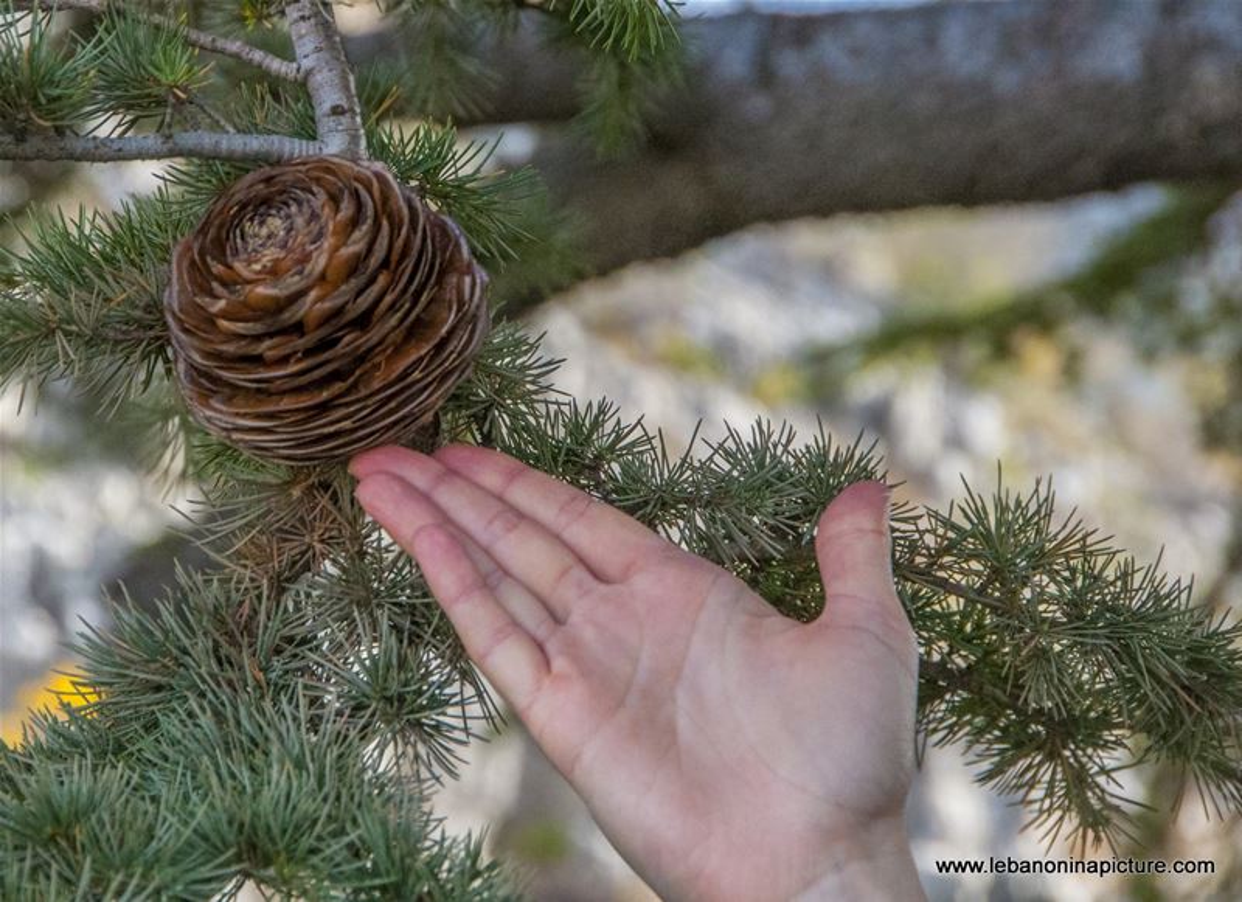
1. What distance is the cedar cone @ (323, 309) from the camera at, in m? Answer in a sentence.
The cedar cone @ (323, 309) sits 0.423 m from the camera.
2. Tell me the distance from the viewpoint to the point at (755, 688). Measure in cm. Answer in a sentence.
The point at (755, 688) sits 45.3 cm from the camera.
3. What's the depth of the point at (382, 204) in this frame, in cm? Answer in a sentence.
The point at (382, 204) appears at a camera distance of 43.0 cm.
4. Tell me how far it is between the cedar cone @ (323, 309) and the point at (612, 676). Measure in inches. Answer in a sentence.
The actual distance between the cedar cone @ (323, 309) and the point at (612, 676) is close to 4.7 in.
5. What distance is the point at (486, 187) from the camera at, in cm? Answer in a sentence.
The z-distance from the camera to the point at (486, 187) is 49.0 cm.
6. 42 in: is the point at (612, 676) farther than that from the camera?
no
